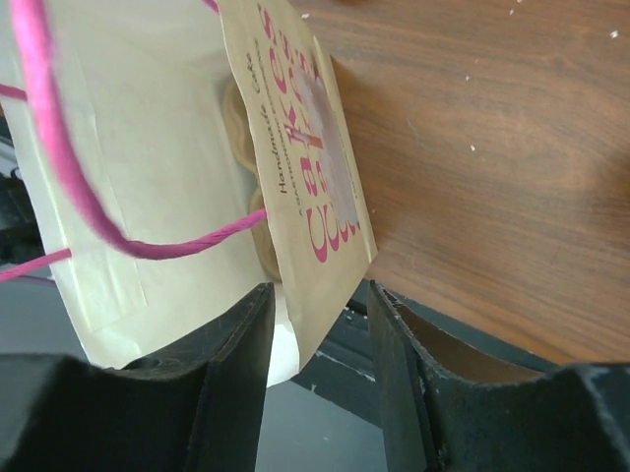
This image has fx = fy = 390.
Input: Find the depth of the point at (345, 132). Roughly is fine.
Output: 15 inches
Input: distance camera the point at (415, 389)
Roughly is fine.
Output: 3 inches
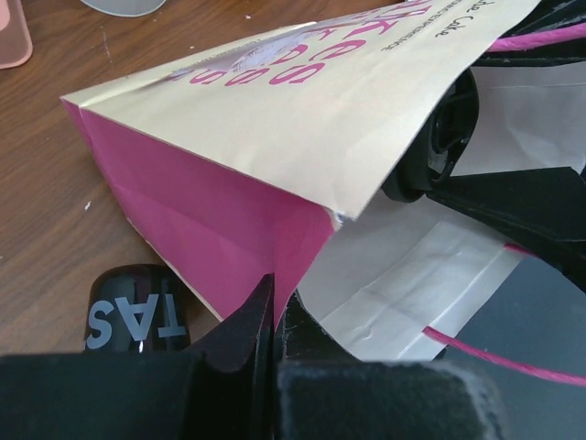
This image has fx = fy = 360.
Input: Find the depth of the point at (462, 141). Roughly is fine.
Output: 8 inches
Input: distance camera the point at (558, 261)
Roughly is fine.
Output: 6 inches
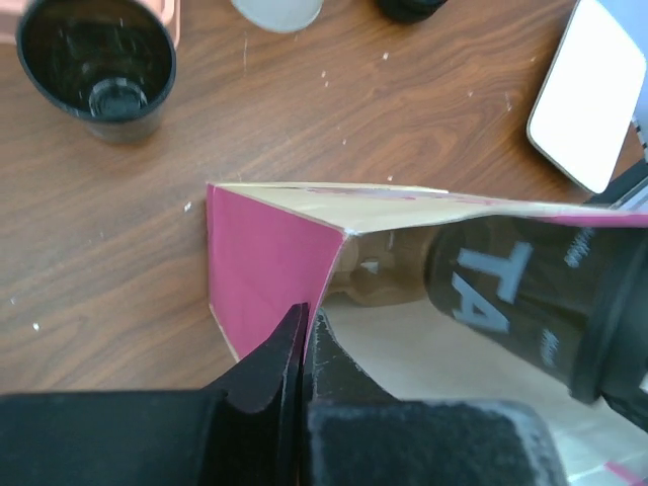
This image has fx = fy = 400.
Input: Find the depth of the point at (220, 385). Roughly is fine.
Output: 3 inches
Input: distance camera the point at (276, 116)
Roughly is fine.
Output: 15 inches
